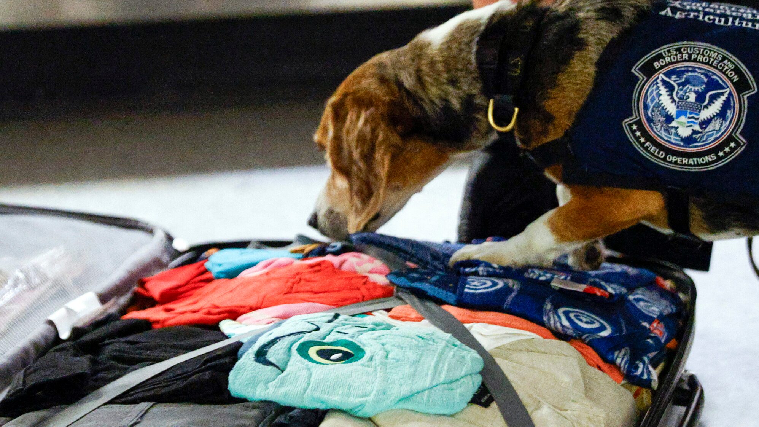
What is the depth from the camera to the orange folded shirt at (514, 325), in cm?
330.9
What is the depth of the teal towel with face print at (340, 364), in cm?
319.3
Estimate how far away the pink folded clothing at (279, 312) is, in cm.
332.9
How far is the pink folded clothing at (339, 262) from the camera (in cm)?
344.1
